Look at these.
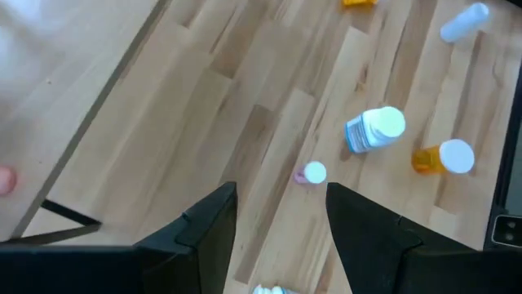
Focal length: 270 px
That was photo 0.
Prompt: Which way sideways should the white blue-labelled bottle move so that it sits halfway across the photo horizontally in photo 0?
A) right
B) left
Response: B)

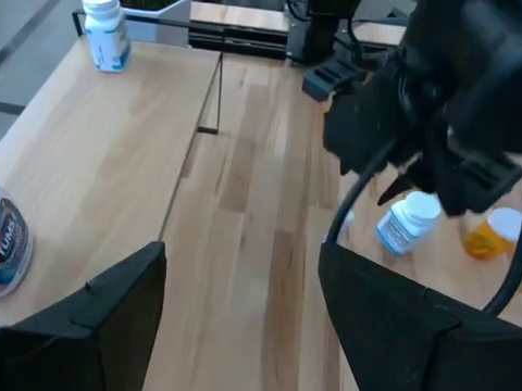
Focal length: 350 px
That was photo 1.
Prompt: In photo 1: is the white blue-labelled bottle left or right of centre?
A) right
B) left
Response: B)

